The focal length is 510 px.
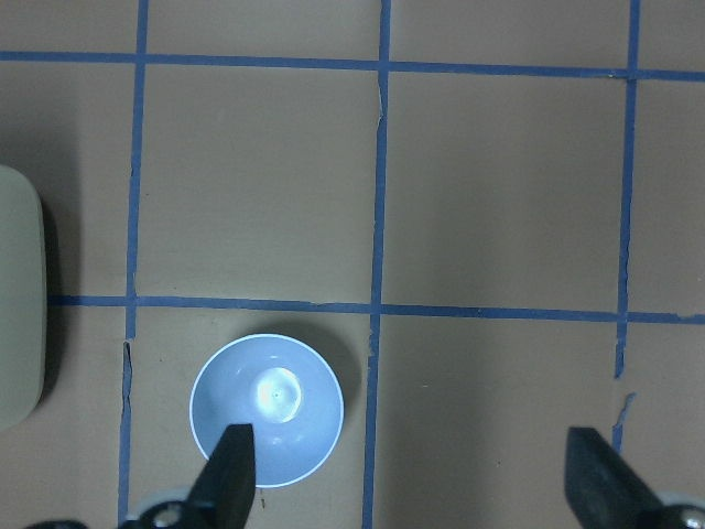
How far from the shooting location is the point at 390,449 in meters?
0.505

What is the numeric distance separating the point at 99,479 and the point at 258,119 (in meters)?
0.393

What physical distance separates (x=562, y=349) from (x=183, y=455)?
389 millimetres

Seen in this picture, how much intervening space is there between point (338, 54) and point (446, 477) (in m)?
0.431

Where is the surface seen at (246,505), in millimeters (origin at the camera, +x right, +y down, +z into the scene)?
(-30, 65, 139)

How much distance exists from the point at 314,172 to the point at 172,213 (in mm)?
147

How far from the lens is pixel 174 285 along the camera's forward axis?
509 mm

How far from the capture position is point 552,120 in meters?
0.501

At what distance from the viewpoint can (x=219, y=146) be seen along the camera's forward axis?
0.508 meters

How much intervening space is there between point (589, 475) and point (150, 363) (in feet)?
1.524

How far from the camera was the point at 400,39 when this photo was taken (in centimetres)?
50.5

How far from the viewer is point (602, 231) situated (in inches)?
19.69

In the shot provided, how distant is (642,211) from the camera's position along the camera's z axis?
50.0 centimetres

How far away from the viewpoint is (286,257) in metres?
0.507

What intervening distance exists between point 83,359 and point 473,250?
403 millimetres

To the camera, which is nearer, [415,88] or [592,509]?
[592,509]

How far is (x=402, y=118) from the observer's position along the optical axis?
0.505m

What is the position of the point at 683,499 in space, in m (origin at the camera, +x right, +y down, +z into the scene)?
(0.321, 0.228, 0.496)

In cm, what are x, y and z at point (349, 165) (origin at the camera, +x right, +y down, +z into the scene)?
(-0.5, -10.0, 50.6)

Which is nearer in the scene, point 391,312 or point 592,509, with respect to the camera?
point 592,509
